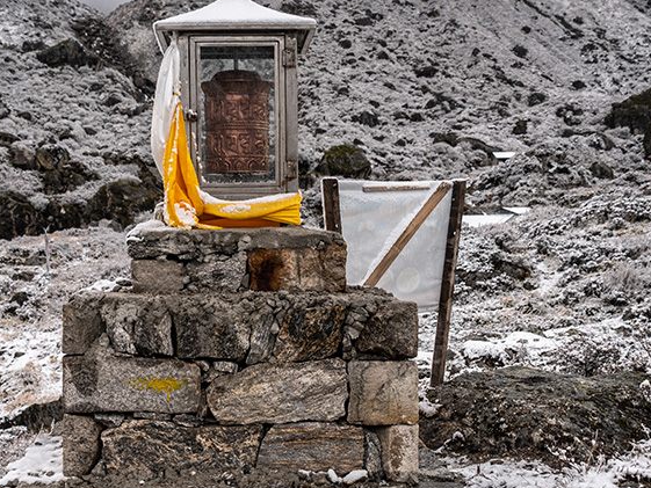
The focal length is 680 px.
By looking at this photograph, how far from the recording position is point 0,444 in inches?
284

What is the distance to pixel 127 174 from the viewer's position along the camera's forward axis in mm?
23591

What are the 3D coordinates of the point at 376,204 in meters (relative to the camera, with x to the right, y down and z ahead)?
(0.44, -0.36, 6.43)

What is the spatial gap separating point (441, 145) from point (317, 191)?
10.8 meters

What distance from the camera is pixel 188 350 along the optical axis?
4246 millimetres

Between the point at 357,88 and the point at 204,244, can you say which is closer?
the point at 204,244

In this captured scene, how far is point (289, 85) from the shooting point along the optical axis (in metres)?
5.47

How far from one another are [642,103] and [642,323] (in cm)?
2963

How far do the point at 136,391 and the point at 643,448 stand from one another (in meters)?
3.63

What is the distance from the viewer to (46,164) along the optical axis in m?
23.1

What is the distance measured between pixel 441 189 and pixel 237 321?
2886 millimetres

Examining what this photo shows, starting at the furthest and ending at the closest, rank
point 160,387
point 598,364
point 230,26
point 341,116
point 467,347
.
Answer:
point 341,116
point 467,347
point 598,364
point 230,26
point 160,387

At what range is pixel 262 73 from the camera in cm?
542

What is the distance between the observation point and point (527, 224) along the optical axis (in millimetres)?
19609

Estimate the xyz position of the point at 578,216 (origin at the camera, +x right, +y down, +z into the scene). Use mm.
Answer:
(6745, -706, 19555)

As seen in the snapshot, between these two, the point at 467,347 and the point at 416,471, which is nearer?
the point at 416,471

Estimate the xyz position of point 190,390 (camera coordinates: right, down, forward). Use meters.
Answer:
(-0.87, 0.94, 4.24)

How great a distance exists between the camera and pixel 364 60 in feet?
143

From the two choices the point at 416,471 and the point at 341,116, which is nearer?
the point at 416,471

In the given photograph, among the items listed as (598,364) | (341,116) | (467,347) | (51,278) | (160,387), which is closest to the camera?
(160,387)

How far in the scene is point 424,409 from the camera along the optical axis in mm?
6300

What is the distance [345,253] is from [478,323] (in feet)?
20.9

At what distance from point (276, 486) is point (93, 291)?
1823 millimetres
